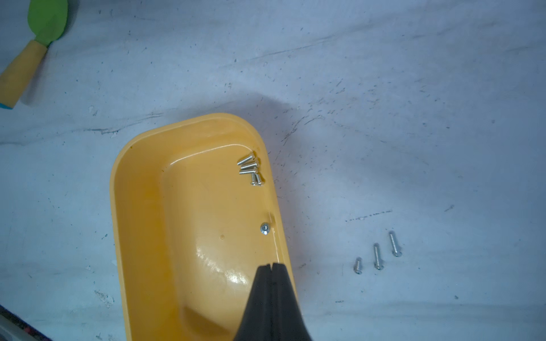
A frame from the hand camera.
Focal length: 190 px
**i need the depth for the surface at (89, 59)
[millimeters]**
Somewhere near 287 mm.

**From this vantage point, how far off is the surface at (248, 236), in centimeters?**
It's roughly 23.9 cm from the lens.

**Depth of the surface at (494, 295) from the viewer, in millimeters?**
Somewhere near 210 mm.

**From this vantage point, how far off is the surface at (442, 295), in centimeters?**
It's about 21.5 cm away.

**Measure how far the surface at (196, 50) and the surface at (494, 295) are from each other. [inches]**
Approximately 17.9 in.

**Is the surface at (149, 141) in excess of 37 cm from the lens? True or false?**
False

